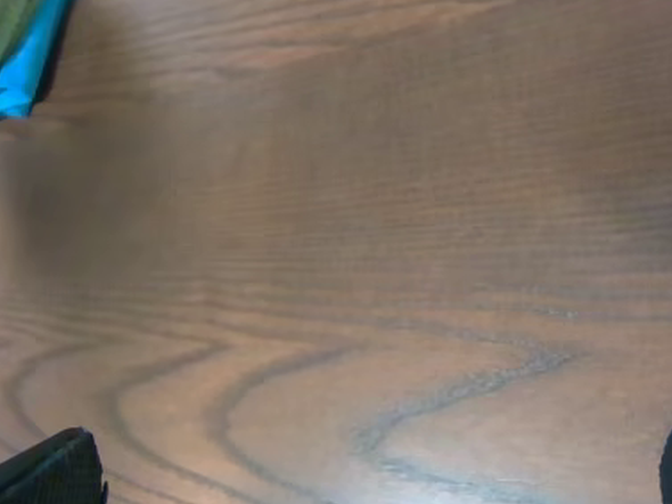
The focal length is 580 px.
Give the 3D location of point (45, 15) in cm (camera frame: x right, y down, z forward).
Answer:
(-25.8, -21.1, 53.1)

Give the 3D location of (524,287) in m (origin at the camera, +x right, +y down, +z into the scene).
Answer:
(0.084, 0.016, 0.252)

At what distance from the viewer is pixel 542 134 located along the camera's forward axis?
26.6cm

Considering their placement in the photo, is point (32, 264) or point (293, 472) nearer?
point (293, 472)

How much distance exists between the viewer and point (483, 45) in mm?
296

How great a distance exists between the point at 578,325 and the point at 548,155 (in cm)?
8.0

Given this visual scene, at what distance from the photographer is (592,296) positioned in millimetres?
235

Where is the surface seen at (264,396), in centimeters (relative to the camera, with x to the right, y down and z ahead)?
(-3.8, 7.8, 31.4)

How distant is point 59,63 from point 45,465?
1.732 ft

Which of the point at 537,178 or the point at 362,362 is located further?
the point at 362,362

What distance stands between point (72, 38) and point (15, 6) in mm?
59

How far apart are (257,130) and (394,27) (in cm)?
10.5

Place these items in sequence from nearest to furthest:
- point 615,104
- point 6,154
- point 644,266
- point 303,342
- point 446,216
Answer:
point 644,266 → point 615,104 → point 446,216 → point 303,342 → point 6,154

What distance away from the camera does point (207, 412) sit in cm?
33.2

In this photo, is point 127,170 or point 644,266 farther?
point 127,170

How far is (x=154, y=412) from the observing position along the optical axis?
0.355 m

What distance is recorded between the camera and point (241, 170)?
0.369 m

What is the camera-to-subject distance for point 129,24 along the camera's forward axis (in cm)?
48.4

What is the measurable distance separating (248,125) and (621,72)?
0.221 meters

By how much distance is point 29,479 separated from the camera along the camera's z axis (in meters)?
0.079

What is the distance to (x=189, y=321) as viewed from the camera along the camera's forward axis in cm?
35.8

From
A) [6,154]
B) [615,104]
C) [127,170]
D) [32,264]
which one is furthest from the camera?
[6,154]

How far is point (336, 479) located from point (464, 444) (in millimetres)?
68
